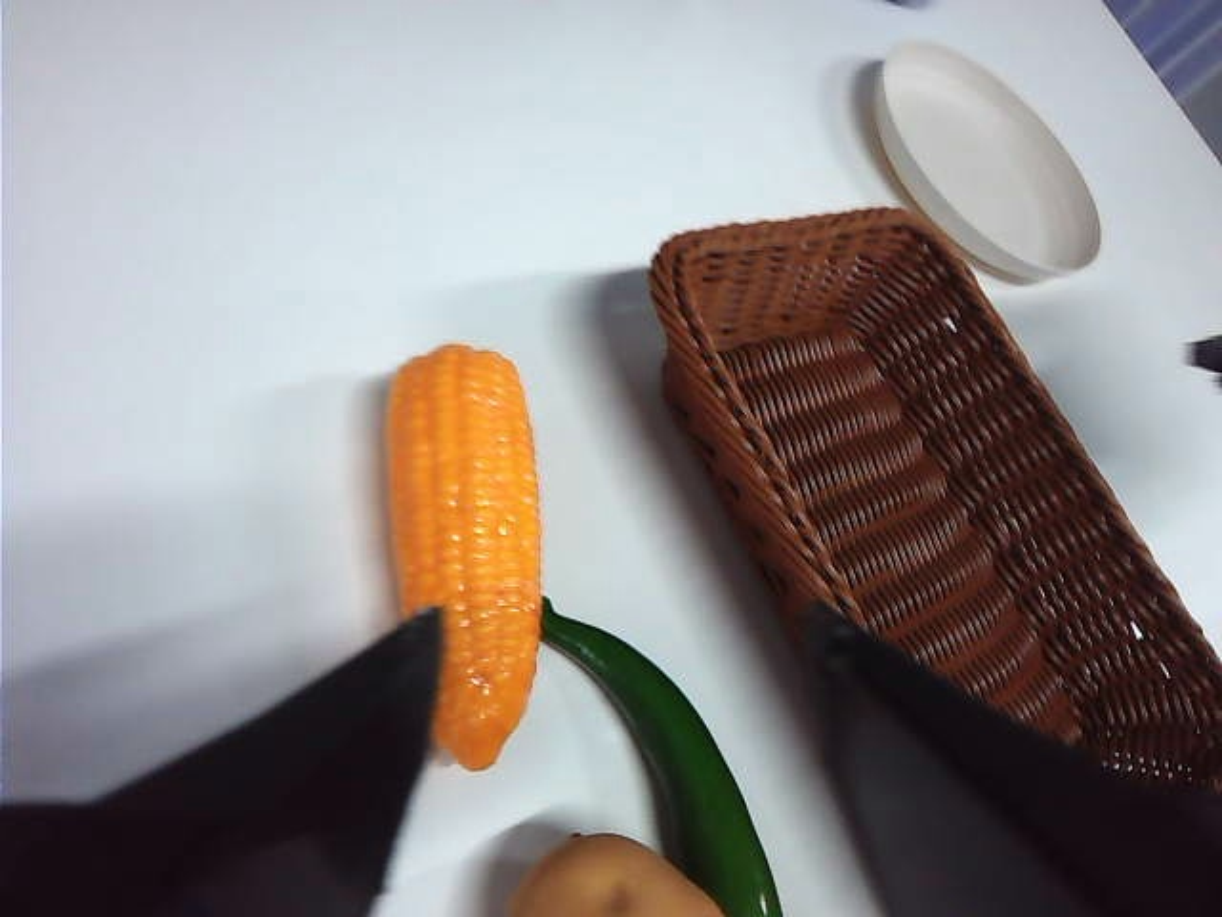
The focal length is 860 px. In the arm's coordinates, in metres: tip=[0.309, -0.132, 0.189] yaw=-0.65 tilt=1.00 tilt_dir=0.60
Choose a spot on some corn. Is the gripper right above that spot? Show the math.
Corn: pixel (463, 545)
Spot straight below the gripper: (377, 823)
Offset right in the picture: about 0.003 m
Offset up in the picture: about 0.066 m
Picture right, in the arm's axes = (cos(yaw), sin(yaw)) = (cos(-0.65), sin(-0.65)) = (0.796, -0.605)
Picture up, in the arm's axes = (-sin(yaw), cos(yaw)) = (0.605, 0.796)
Move = offset right * picture right + offset up * picture up = 0.003 * (0.796, -0.605) + 0.066 * (0.605, 0.796) = (0.042, 0.051) m
New position = tip + move = (0.309, -0.132) + (0.042, 0.051) = (0.351, -0.081) m
Length of the move = sqrt(0.042^2 + 0.051^2) = 0.066 m
Lined up (within 0.02 m)? 0.066 >= 0.02, so no
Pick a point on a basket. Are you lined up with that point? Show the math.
Basket: pixel (936, 480)
Spot straight below the gripper: (377, 823)
Offset right in the picture: about 0.236 m
Offset up in the picture: about 0.164 m
Picture right, in the arm's axes = (cos(yaw), sin(yaw)) = (cos(-0.65), sin(-0.65)) = (0.796, -0.605)
Picture up, in the arm's axes = (-sin(yaw), cos(yaw)) = (0.605, 0.796)
Move = offset right * picture right + offset up * picture up = 0.236 * (0.796, -0.605) + 0.164 * (0.605, 0.796) = (0.287, -0.012) m
New position = tip + move = (0.309, -0.132) + (0.287, -0.012) = (0.596, -0.144) m
Length of the move = sqrt(0.287^2 + (-0.012)^2) = 0.287 m
Lined up (within 0.02 m)? 0.287 >= 0.02, so no
